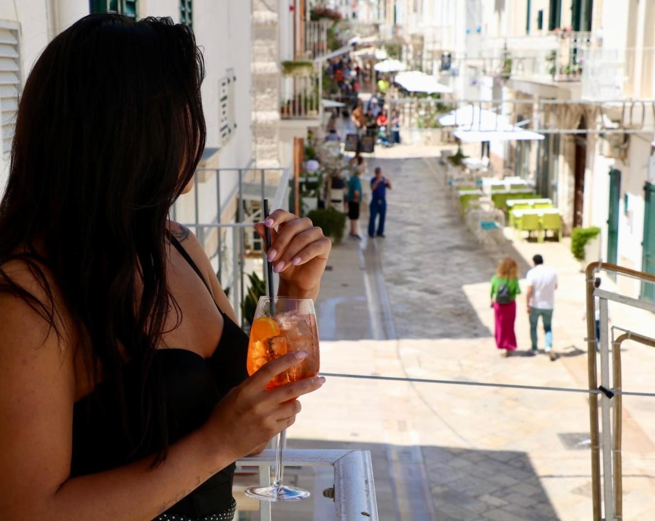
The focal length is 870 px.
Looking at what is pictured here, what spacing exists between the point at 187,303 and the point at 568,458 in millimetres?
7270

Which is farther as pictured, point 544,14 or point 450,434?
point 544,14

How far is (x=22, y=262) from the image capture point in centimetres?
119

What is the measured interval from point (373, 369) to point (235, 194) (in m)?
2.72

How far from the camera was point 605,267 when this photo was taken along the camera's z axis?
132 inches

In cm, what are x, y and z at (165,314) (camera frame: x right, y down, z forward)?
(-26, 9, 137)

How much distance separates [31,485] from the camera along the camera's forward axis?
3.68ft

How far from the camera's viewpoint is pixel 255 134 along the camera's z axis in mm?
14367

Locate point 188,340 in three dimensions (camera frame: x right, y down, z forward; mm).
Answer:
(-241, 139, 1504)

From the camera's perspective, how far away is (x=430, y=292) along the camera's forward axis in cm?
1470

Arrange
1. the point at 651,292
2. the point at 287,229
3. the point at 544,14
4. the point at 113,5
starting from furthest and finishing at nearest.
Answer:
the point at 544,14
the point at 651,292
the point at 113,5
the point at 287,229

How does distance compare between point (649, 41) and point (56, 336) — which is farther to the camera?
point (649, 41)

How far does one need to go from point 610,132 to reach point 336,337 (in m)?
5.72

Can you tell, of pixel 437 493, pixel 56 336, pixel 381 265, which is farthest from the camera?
pixel 381 265

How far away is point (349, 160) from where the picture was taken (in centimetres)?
2389

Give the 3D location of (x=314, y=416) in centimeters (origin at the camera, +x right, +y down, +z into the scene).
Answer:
(-13, 160, 887)

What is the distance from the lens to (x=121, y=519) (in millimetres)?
1197

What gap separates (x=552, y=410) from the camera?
9.40 metres

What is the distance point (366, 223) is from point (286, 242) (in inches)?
767

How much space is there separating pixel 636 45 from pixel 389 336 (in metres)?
6.56

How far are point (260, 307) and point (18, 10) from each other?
2.20 meters

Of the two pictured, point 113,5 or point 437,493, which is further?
point 437,493

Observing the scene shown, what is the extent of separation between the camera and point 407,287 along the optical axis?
589 inches
